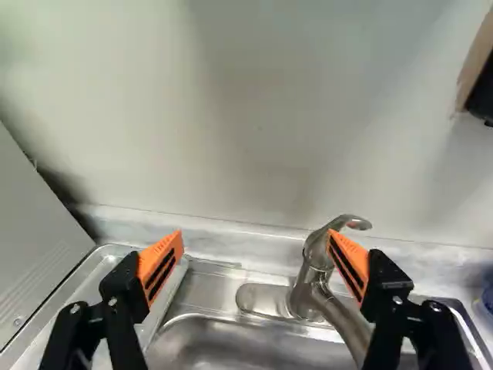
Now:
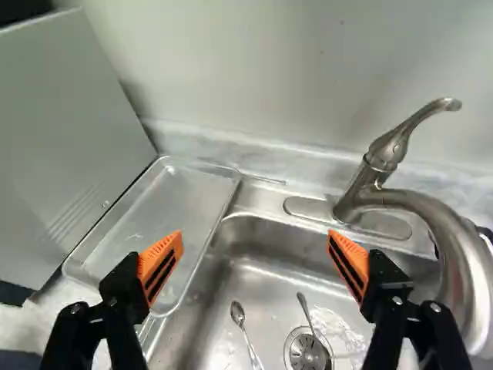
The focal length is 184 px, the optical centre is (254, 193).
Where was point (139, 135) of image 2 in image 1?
[70, 229]
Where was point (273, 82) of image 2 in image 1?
[208, 173]
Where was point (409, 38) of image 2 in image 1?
[324, 137]
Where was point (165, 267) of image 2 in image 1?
on the gripper
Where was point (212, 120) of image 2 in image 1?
[155, 205]
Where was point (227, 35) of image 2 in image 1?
[156, 136]
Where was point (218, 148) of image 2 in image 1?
[163, 233]
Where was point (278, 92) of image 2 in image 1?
[216, 181]
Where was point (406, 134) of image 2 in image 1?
hidden
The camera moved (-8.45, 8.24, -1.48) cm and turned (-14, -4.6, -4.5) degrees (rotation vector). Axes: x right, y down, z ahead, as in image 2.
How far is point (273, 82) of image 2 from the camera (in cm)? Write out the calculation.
Same point in image 1: (208, 173)
Lens distortion: small
With the camera's turn undone = (208, 173) rotated by (14, 4.6, 4.5) degrees = (225, 123)
Disparity in x = 225 − 273 = -48 px
Pixels from centre = 225 − 254 = -29 px
Depth = (focal length × move right − pixels from centre × move ahead) / disparity = (184 × (-8.45) − (-29) × (-1.48)) / (-48) = (-1554.8 − 42.92) / (-48) = -1597.72 / (-48) = 33.3 cm
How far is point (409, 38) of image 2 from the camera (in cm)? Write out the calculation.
Same point in image 1: (324, 137)
Lens distortion: too large to triangulate
Estimated depth ≈ 24.2 cm
